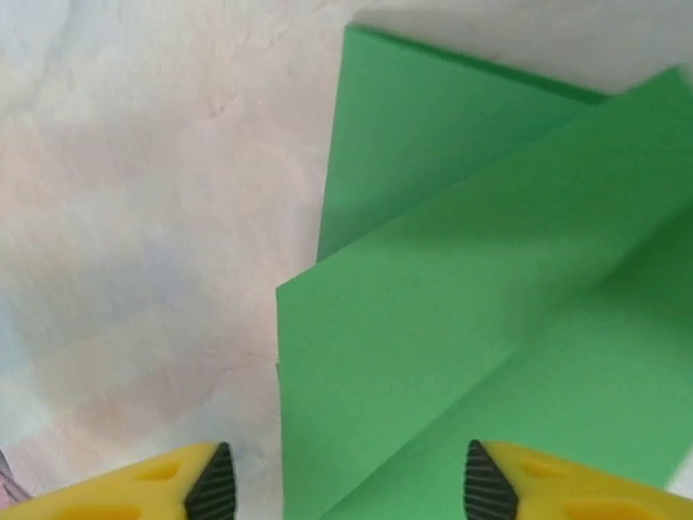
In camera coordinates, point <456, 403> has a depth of 0.14 m.
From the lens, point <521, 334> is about 0.11 m away.
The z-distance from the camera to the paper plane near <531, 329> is 0.11 m.
